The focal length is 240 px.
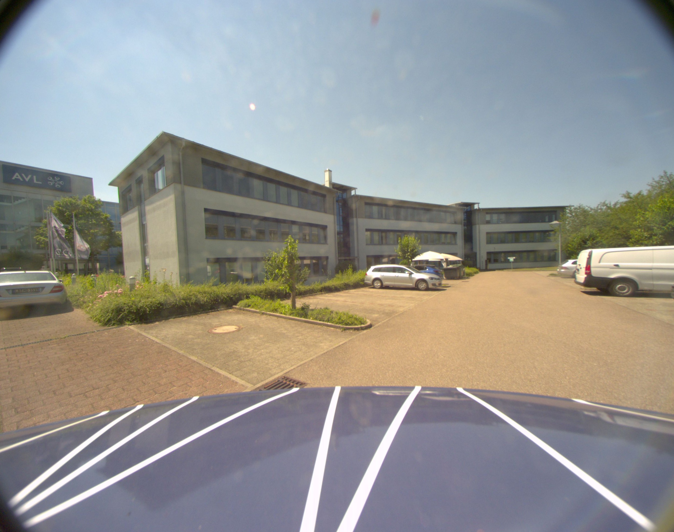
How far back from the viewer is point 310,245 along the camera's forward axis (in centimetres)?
2266

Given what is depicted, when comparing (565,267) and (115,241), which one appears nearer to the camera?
(565,267)

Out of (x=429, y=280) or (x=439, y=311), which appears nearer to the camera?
(x=439, y=311)

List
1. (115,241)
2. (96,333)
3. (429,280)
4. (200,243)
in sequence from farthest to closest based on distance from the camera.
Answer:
1. (115,241)
2. (200,243)
3. (429,280)
4. (96,333)

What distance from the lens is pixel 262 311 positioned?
7.68 m

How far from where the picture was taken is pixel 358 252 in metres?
28.0

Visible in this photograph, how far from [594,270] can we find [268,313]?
12.4 metres

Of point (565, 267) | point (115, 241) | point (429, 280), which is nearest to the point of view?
point (429, 280)

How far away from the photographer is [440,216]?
114ft

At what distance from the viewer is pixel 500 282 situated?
18.0 meters

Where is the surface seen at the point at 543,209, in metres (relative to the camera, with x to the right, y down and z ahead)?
(33.62, -9.68, 38.71)

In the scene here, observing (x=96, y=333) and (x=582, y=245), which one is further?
(x=582, y=245)

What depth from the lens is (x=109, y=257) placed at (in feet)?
121

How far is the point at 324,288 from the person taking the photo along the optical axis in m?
12.7

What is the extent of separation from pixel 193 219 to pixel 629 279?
20.8 m

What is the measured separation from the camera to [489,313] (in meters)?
7.51

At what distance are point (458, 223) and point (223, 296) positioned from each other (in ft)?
121

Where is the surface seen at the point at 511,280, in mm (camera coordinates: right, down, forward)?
(13943, 959, 19109)

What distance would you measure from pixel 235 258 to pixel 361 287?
9.08 m

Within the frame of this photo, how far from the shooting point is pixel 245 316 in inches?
304

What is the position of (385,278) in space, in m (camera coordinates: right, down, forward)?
(2.83, 0.56, 14.09)

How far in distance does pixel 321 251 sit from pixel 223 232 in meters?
9.84

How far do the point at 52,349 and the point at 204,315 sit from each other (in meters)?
3.18
